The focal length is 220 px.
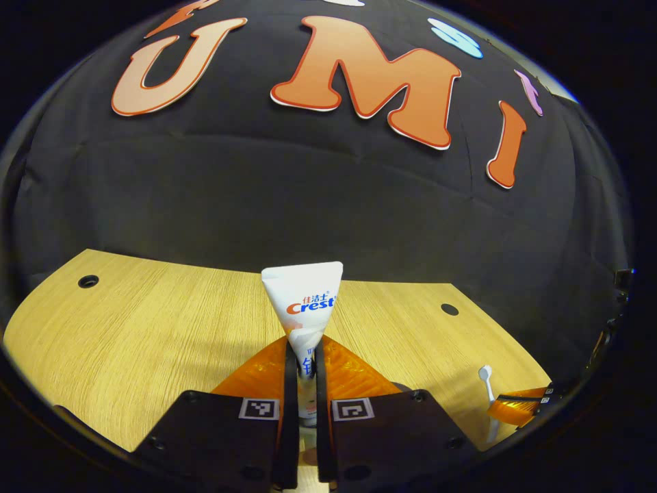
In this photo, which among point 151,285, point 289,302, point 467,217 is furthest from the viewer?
point 467,217

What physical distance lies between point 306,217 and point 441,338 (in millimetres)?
429

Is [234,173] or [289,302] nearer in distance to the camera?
[289,302]

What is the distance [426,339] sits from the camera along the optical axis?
39.3cm

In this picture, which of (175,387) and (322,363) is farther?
(175,387)

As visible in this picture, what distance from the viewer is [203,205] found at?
0.390 metres

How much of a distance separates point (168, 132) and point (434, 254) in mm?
733

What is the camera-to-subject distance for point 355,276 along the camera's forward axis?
56.4 centimetres

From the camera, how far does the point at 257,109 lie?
315 mm

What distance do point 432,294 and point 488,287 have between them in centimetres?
43.0

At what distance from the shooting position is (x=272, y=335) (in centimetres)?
33.8

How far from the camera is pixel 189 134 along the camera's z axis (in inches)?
12.05

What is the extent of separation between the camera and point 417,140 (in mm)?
398

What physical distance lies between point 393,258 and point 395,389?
49.8cm

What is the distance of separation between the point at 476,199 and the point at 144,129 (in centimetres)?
83.4

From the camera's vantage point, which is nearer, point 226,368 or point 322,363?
point 322,363

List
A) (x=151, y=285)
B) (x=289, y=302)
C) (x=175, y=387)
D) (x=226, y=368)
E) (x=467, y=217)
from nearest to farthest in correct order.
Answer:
(x=289, y=302)
(x=175, y=387)
(x=226, y=368)
(x=151, y=285)
(x=467, y=217)

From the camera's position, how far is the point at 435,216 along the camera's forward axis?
500 millimetres

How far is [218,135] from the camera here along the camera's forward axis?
1.064 feet

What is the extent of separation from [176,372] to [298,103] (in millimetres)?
540

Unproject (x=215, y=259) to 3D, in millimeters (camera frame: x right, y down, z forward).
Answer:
(-263, 33, 461)

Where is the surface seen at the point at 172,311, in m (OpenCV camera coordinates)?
(-0.281, 0.136, 0.307)

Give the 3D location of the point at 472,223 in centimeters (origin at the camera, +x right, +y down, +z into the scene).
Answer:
(42.8, -7.8, 54.3)
